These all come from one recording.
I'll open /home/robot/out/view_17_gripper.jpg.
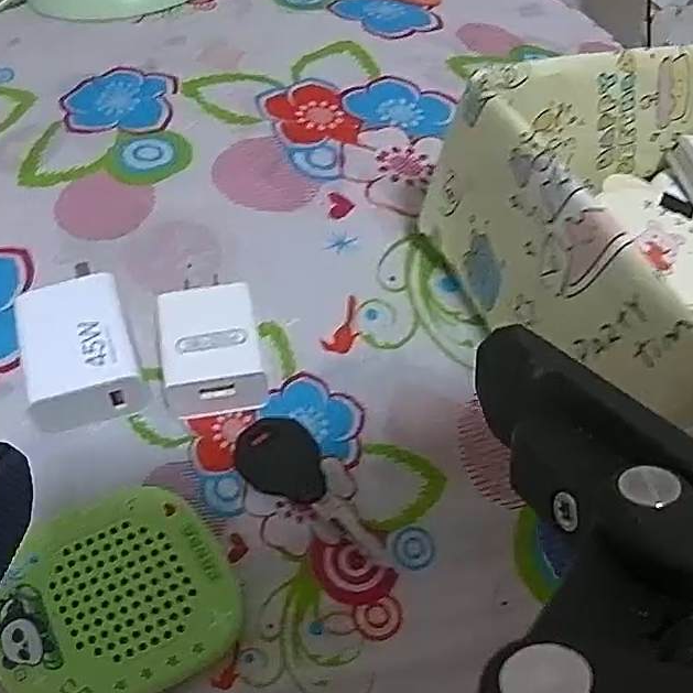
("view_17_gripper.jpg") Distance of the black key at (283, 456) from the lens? roughly 247 mm
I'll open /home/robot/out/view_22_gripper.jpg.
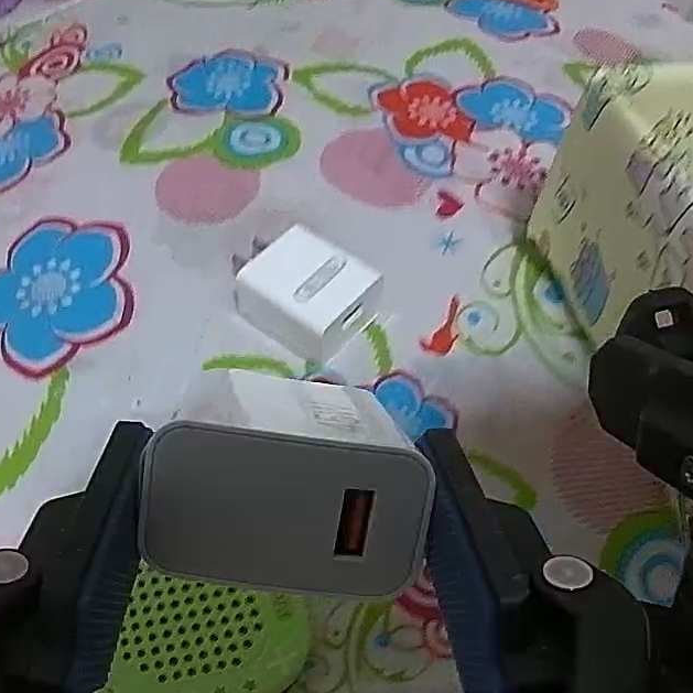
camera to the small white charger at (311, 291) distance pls roughly 262 mm
